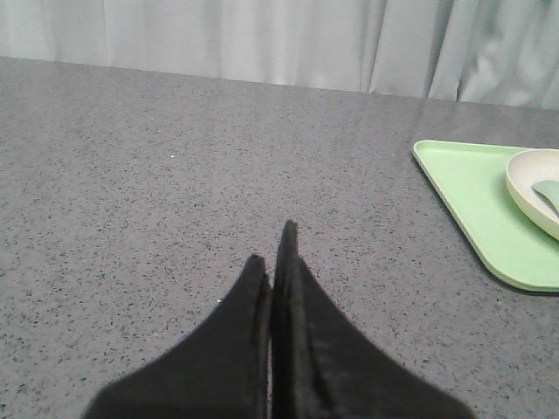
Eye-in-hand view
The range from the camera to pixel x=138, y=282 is 33 cm.
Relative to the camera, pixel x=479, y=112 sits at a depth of 74 cm.
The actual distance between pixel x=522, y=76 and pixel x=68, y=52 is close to 77 cm.
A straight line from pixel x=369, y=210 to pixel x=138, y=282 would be 24 cm long.
